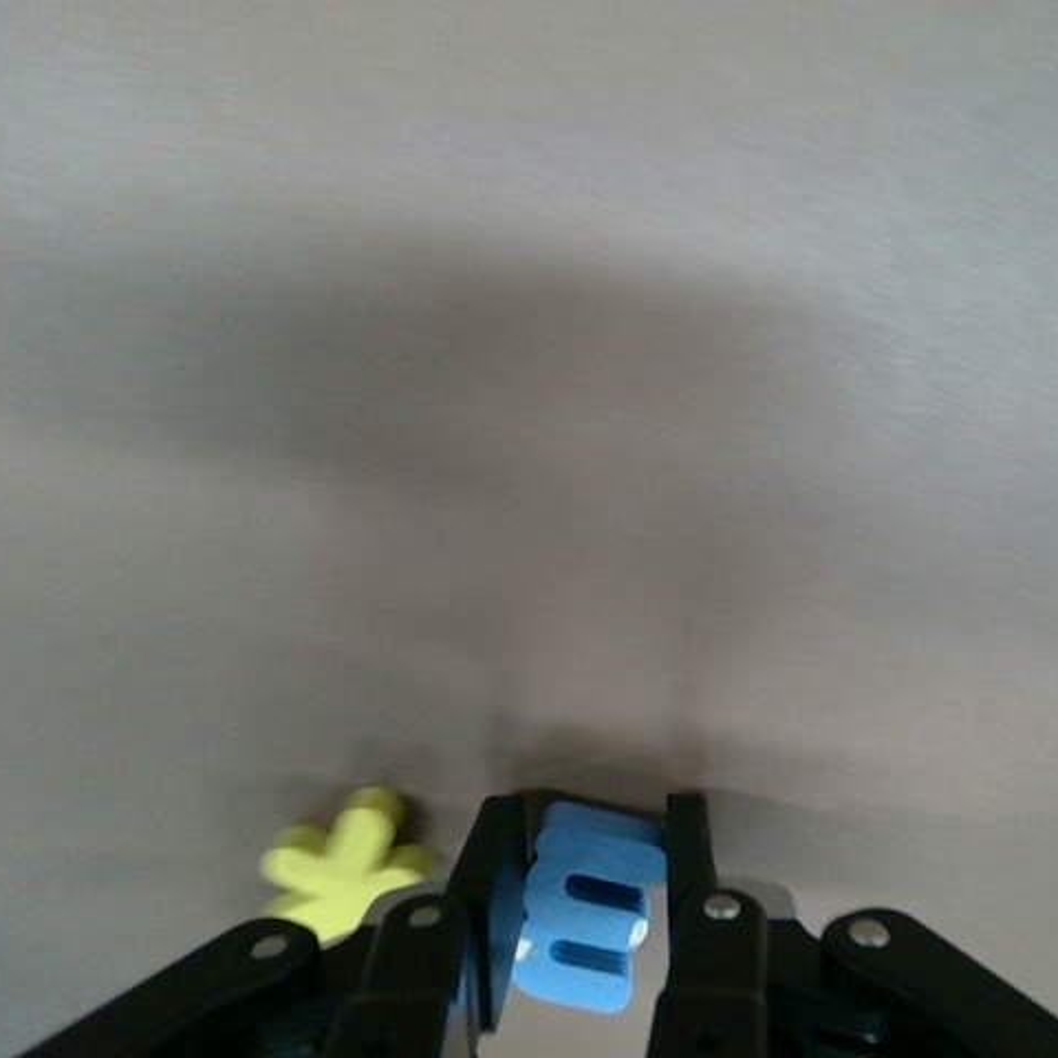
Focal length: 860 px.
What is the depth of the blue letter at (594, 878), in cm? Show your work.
Real size ≈ 3.6 cm
Edges: (562, 1003), (613, 809)
Size in the image = √((613 − 562)² + (1003 − 809)²) = 201 px
Distance = focal length × real size ÷ size in the image = 860 × 3.6 ÷ 201 = 15.4 cm
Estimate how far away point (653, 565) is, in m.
0.149
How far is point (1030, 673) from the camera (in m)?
0.151
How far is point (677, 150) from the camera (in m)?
0.132
